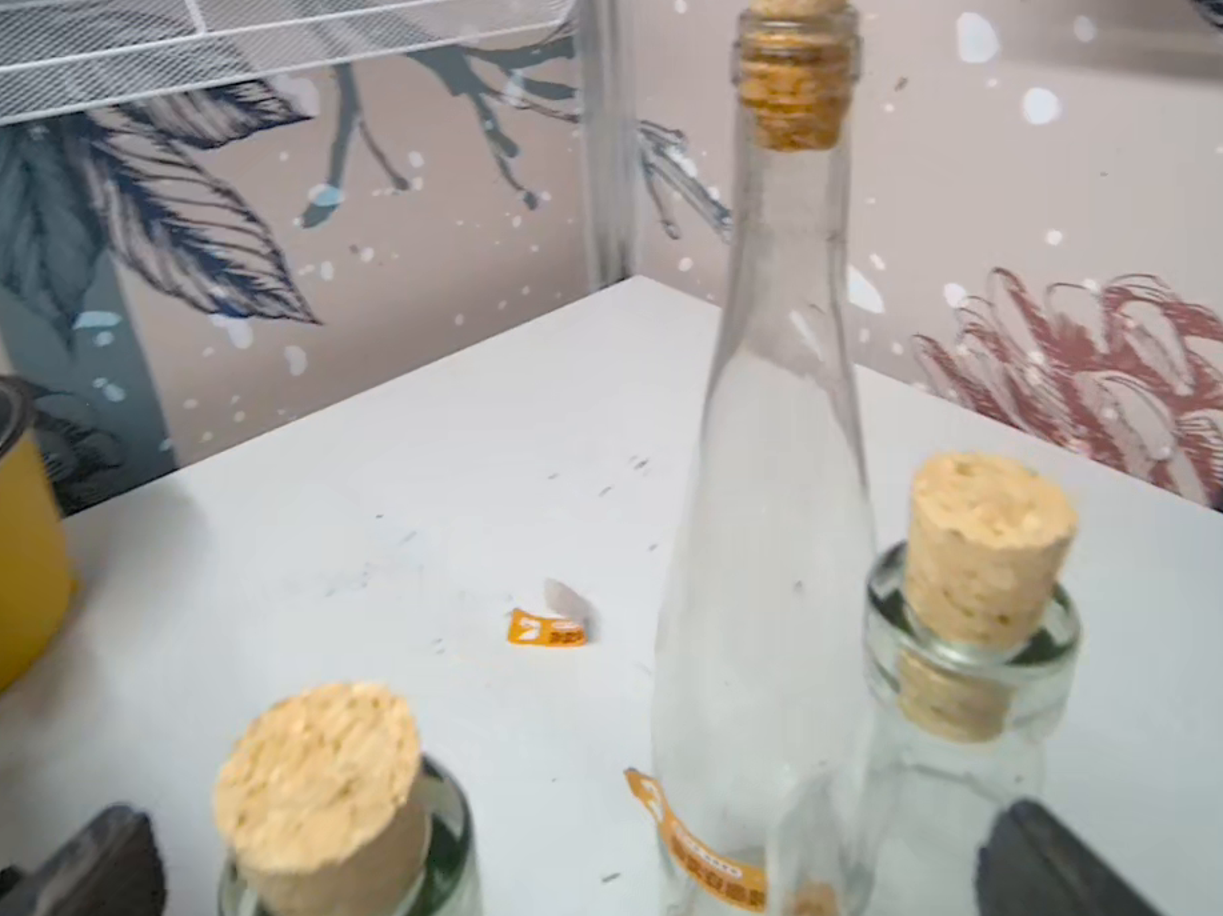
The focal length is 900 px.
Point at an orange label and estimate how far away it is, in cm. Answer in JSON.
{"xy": [732, 882], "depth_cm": 27.8}
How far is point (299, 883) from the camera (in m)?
0.091
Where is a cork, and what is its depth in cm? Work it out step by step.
Position in the image: (315, 808)
Endpoints: (218, 824), (418, 804)
Span in the image = √((418 - 218)² + (824 - 804)²) = 201 px
Real span ≈ 2.1 cm
Distance from the camera = focal length × real span / span in the image = 900 × 2.1 / 201 = 9.4 cm
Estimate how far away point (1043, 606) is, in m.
0.126
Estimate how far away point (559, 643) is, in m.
0.488
